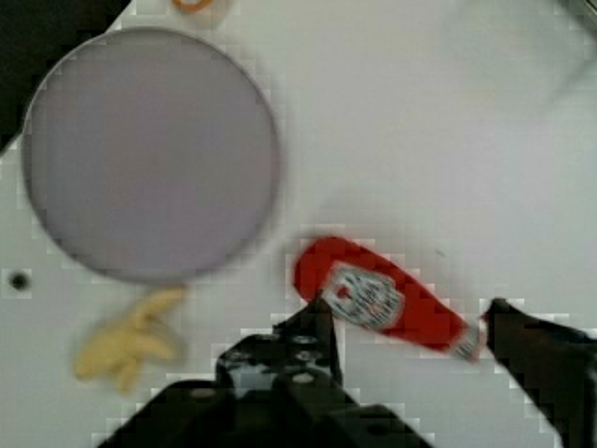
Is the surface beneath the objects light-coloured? Yes, it is.
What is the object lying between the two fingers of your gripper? A red ketchup bottle.
What's the camera's distance to the spot at pixel (12, 419)? roughly 579 millimetres
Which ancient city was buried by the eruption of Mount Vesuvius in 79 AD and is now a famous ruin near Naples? That city was Pompeii.
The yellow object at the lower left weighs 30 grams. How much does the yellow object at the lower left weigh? It weighs 30 grams.
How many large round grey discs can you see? Just one.
